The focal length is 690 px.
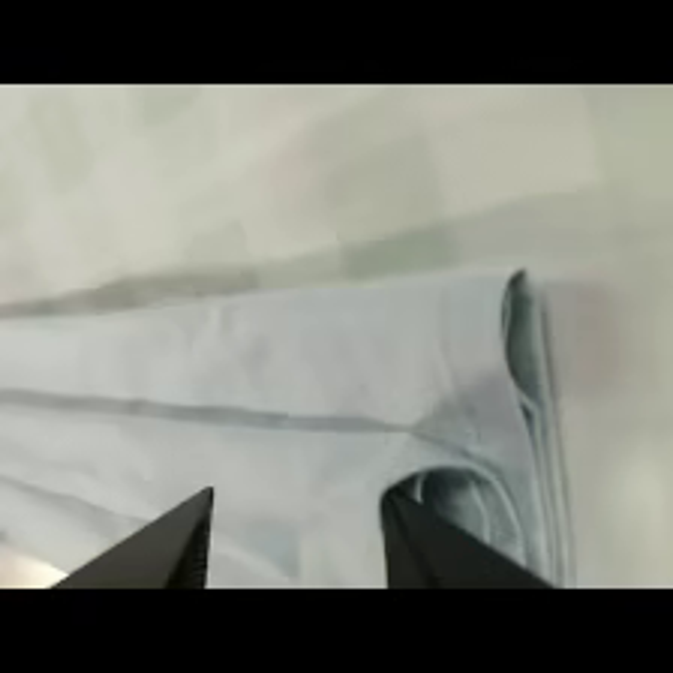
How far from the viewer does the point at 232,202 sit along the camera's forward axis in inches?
9.23

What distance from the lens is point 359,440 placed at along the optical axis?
222 millimetres

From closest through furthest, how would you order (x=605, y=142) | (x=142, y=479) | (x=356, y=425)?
(x=605, y=142)
(x=356, y=425)
(x=142, y=479)

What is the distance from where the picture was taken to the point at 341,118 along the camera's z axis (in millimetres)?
191

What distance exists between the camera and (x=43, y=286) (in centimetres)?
35.5

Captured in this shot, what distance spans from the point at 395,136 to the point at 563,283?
0.059 metres

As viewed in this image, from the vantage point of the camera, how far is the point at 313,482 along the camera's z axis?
24.2 cm

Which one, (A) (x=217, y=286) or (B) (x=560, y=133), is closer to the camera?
(B) (x=560, y=133)

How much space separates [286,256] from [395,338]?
48mm

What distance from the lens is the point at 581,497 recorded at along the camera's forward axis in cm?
17.7

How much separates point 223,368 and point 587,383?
0.438 feet

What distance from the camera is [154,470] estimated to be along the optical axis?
312mm

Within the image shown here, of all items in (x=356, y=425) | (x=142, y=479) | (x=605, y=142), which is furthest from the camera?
(x=142, y=479)

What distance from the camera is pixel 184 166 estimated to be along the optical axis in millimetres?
246

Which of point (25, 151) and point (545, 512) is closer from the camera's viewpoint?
point (545, 512)

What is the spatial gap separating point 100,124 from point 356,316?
0.464 feet

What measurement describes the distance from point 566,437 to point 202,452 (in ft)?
0.502

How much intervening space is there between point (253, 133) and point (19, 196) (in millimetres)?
175

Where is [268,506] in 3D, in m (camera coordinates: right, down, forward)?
(-0.009, 0.051, 0.263)

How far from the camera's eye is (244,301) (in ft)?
0.794

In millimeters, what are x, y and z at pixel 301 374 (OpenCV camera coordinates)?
(3, 0, 231)

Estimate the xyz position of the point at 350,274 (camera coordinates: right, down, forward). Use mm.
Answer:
(17, -30, 208)

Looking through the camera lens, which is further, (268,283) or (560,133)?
(268,283)
